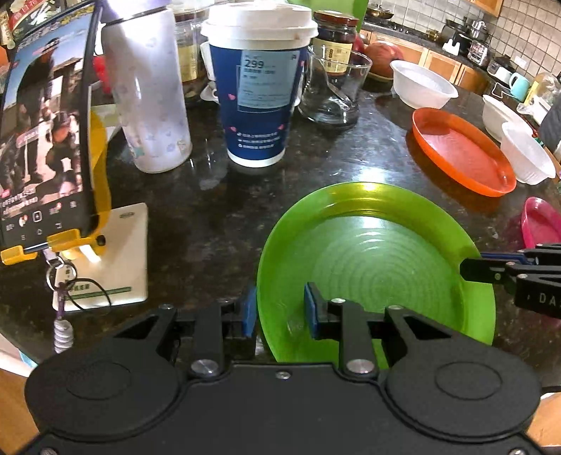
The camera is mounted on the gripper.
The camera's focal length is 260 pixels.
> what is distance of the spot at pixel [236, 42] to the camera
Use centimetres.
14.8 cm.
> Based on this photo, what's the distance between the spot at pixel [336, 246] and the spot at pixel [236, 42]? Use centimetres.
16.6 cm.
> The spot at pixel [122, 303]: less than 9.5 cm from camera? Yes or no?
No.
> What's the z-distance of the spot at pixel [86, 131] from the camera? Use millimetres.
107 mm.
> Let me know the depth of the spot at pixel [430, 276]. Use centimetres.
18.6 cm.
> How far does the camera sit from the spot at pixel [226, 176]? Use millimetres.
247 mm.
